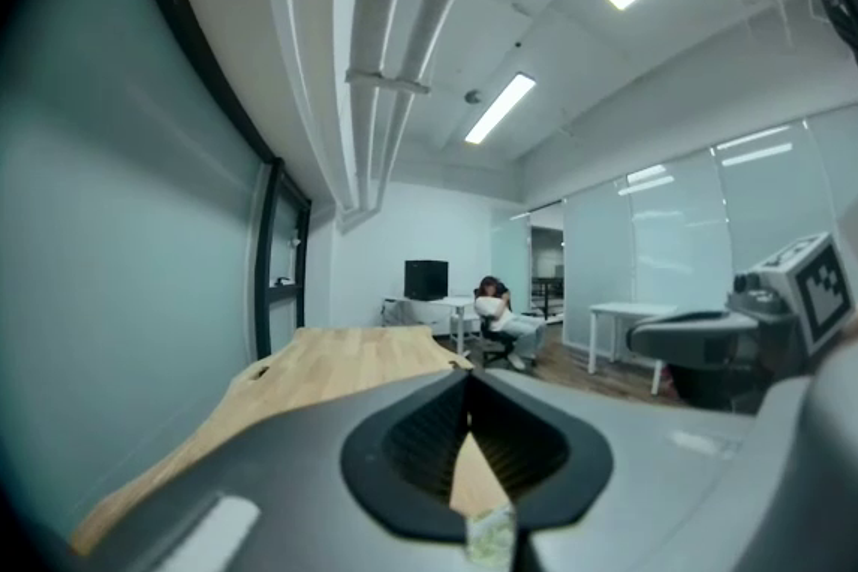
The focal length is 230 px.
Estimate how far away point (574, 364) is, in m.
2.52
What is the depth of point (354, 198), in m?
2.80
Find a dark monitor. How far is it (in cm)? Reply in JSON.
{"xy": [426, 277], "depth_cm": 275.2}
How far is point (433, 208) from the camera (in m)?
3.85
